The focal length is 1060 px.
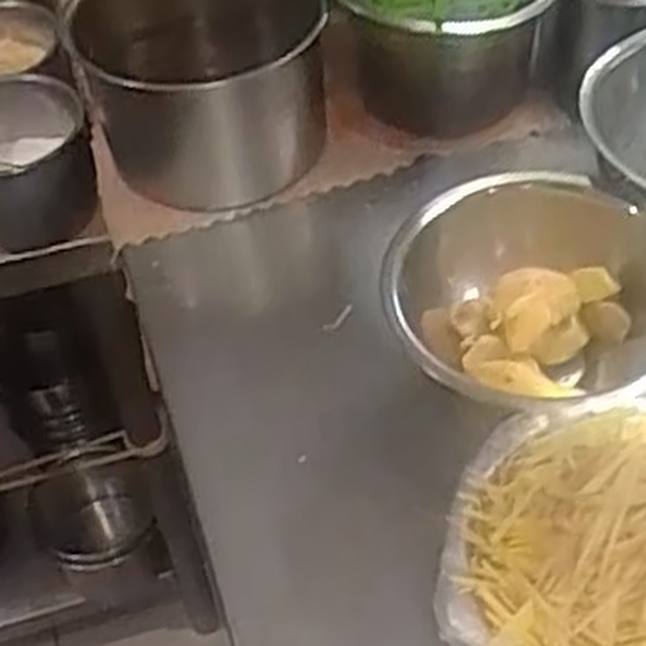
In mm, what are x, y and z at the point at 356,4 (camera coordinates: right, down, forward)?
(23, -217, 736)

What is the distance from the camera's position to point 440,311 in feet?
2.118

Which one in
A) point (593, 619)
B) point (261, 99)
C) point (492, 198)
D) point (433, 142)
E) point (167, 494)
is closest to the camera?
point (593, 619)

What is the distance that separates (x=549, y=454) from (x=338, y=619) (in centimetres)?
25.8

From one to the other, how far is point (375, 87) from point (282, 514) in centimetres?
29.9

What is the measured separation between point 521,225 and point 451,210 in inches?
1.72

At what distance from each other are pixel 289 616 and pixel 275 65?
35.7 centimetres

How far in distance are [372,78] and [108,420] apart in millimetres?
642

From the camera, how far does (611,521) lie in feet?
1.421

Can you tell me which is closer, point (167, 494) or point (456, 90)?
point (456, 90)

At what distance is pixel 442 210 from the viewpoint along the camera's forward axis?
0.635 metres

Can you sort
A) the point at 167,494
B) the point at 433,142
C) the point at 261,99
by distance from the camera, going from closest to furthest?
the point at 261,99 < the point at 433,142 < the point at 167,494

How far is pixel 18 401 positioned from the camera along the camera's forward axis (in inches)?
51.65

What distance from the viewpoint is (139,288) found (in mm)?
769

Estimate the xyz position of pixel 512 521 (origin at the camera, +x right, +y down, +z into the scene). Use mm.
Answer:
(86, 90, 479)

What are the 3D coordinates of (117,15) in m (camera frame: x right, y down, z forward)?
(-0.152, -0.227, 0.803)

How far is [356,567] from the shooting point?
0.676 m

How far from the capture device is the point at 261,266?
2.496 feet

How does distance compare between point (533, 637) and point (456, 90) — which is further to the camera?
point (456, 90)

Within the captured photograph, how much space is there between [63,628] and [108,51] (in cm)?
90.7

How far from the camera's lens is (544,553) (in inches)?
17.90

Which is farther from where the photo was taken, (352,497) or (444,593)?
(352,497)

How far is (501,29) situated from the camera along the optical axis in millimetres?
703
